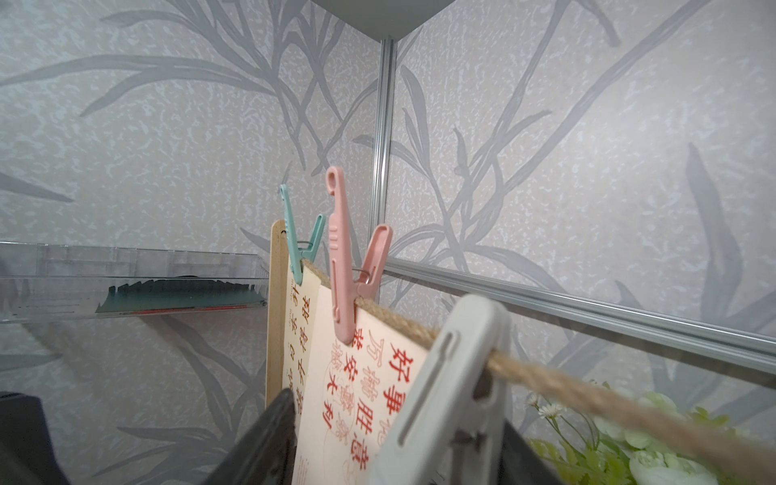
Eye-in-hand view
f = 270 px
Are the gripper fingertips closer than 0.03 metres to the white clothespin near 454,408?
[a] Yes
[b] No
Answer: b
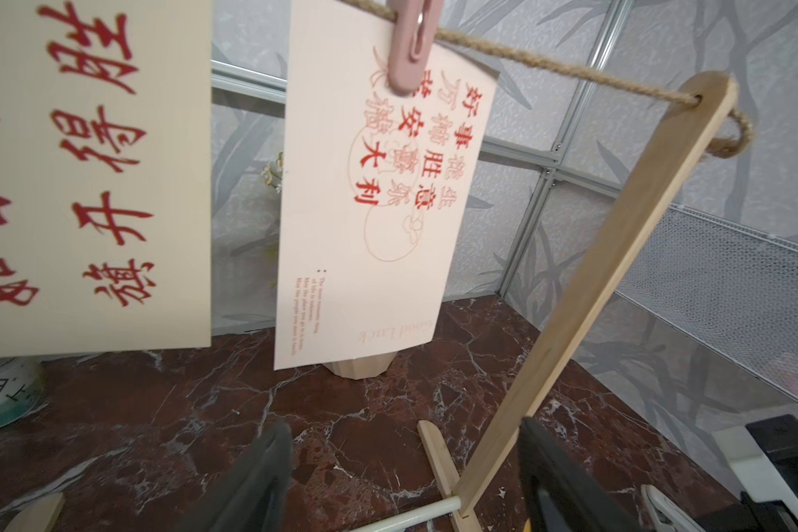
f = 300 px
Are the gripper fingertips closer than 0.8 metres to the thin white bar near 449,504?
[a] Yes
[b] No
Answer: a
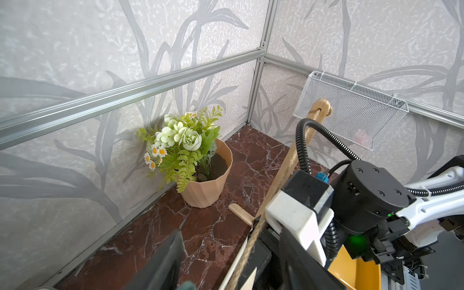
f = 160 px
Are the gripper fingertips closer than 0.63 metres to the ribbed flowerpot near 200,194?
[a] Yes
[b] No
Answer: a
